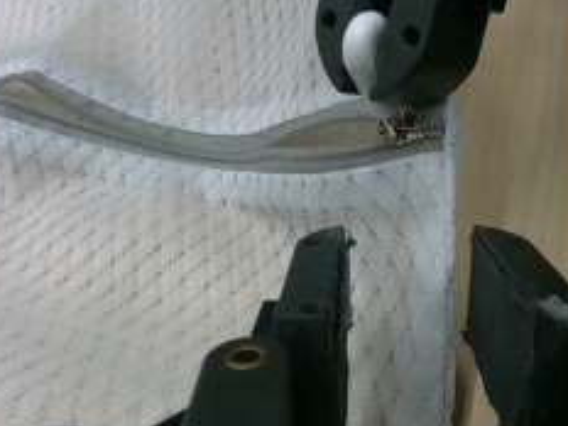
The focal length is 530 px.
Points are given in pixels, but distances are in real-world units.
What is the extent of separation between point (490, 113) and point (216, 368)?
0.401 feet

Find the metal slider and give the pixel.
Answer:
[405,128]

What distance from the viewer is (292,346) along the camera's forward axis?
0.068 metres

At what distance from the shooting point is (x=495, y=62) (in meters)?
0.166

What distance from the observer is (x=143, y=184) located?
156 mm

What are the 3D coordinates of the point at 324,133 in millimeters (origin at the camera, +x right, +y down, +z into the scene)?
(12, -22, 150)

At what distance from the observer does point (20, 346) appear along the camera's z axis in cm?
13.0

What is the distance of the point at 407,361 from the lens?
0.359 ft

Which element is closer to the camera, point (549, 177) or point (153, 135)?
point (549, 177)

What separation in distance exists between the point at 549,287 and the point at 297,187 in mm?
84

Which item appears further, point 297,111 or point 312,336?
point 297,111

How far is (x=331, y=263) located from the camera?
0.081 m

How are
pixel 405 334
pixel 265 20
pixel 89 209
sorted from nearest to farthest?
pixel 405 334 → pixel 89 209 → pixel 265 20

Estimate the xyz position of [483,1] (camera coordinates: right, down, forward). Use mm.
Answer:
(33, -35, 84)

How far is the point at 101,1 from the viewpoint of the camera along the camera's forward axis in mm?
213

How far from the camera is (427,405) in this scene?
0.103m

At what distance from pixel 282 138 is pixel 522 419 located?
104mm

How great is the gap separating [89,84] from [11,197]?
4.5cm
